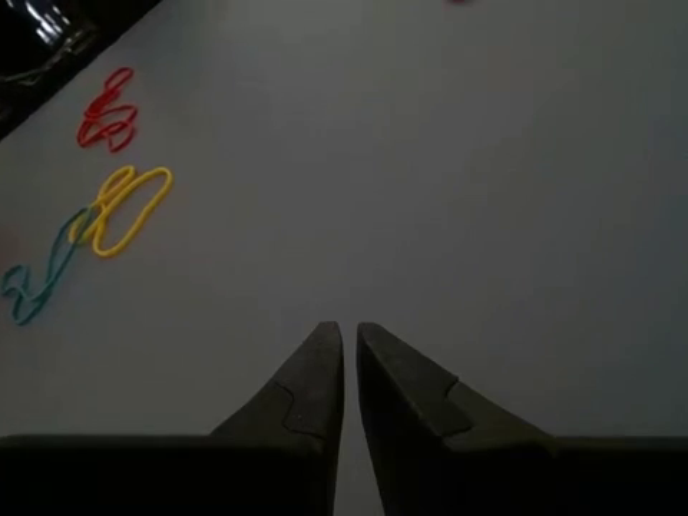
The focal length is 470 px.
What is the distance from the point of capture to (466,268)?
6.44 inches

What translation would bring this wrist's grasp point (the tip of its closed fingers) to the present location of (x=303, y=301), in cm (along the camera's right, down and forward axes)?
(-1.8, -0.2, 7.5)

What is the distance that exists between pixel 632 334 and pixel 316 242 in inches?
4.59

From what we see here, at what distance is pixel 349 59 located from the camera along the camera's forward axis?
27.3 centimetres

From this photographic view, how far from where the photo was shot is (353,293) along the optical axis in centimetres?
17.8

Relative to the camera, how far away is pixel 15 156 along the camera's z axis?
1.463 feet

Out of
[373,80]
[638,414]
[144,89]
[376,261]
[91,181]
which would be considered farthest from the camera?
[144,89]

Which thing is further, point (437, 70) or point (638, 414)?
point (437, 70)

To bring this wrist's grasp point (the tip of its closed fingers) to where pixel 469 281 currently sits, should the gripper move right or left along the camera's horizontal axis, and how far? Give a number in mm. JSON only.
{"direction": "right", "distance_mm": 40}

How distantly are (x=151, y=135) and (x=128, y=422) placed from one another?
0.730 feet

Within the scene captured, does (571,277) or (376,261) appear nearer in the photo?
(571,277)

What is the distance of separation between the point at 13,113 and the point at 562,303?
59.2 centimetres

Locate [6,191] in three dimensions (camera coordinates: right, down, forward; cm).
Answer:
(-31.0, -6.1, 40.2)

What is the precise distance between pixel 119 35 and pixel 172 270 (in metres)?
0.423

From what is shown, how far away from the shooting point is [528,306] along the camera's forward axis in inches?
5.80

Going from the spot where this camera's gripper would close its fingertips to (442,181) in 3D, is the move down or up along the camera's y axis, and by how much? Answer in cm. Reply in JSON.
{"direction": "up", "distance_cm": 5.0}

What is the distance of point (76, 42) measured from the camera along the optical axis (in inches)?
20.69

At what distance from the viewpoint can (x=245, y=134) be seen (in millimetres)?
276

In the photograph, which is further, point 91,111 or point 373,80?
point 91,111

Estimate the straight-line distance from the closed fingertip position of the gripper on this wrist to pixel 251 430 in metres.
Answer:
0.053

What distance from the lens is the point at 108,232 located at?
0.281 metres

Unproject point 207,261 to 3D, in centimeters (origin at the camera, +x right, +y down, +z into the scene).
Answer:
(-6.7, 0.2, 22.4)

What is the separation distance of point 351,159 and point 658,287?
5.19 inches

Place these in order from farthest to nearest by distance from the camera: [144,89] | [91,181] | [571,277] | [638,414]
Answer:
1. [144,89]
2. [91,181]
3. [571,277]
4. [638,414]

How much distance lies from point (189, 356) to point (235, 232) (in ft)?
0.212

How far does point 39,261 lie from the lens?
0.984 feet

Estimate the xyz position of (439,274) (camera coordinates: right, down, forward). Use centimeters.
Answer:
(3.3, 0.6, 16.7)
